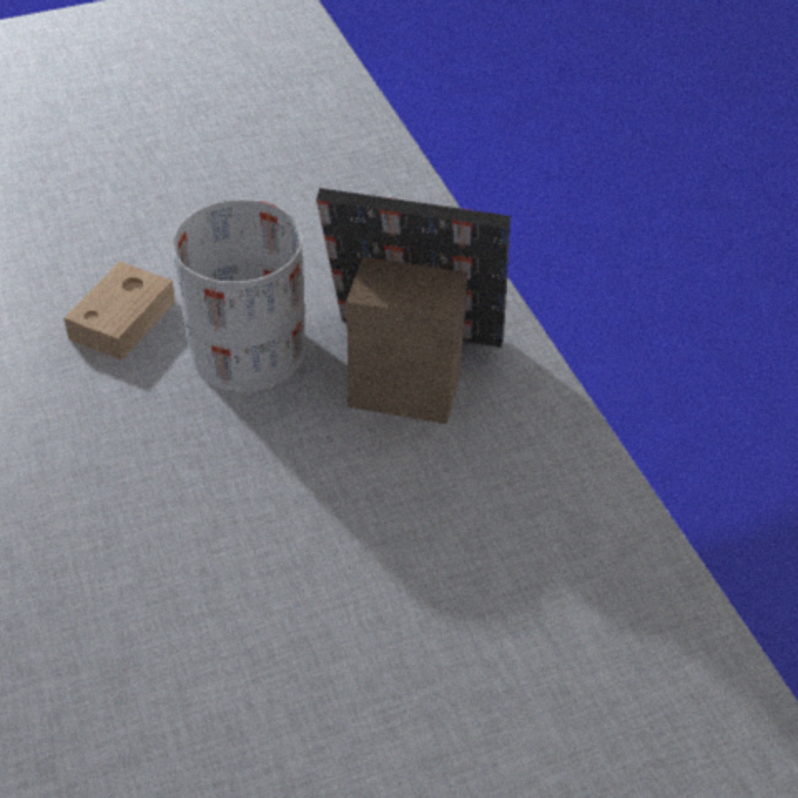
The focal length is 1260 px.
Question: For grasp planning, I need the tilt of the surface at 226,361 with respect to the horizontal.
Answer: 88 degrees

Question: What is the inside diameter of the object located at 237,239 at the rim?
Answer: 10.9cm

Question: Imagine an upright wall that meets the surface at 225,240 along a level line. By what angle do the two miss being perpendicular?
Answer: 90 degrees

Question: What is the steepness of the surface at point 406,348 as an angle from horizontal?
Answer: 90 degrees

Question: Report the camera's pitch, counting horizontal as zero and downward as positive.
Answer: 47 degrees

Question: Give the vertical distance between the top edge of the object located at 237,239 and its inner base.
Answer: 13.2cm

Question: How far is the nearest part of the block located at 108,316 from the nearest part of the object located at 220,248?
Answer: 4.3cm

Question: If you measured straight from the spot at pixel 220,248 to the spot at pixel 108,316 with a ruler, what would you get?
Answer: 12.4cm

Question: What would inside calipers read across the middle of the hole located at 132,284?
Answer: 2.1cm

